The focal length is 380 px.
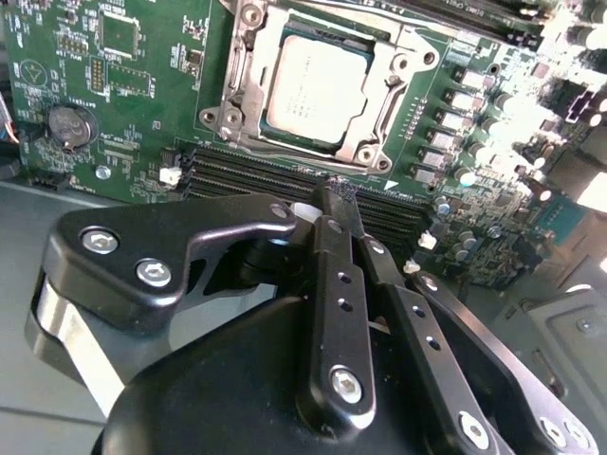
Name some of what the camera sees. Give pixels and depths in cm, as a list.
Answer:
- cpu cover (239, 90): 17.9 cm

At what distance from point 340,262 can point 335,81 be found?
105 mm

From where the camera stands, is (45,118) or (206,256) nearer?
(206,256)

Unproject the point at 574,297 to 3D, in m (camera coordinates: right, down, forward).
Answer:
(0.133, 0.035, 0.181)

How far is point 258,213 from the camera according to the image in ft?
0.350

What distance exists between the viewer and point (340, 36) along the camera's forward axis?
16.5 cm

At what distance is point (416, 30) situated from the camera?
0.166m

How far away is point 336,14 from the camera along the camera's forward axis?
0.530 ft

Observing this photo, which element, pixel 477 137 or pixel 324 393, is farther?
pixel 477 137

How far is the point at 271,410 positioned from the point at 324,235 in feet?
0.194

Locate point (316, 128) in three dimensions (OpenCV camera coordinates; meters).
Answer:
(0.007, -0.047, 0.183)

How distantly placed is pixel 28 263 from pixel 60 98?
0.270 feet

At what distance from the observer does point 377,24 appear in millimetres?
164

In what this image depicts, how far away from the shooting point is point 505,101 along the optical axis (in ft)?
0.581

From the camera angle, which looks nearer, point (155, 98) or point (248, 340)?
point (248, 340)

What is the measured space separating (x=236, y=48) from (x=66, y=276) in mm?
132

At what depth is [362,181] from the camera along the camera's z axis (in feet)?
0.683

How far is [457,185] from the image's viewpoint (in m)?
0.209
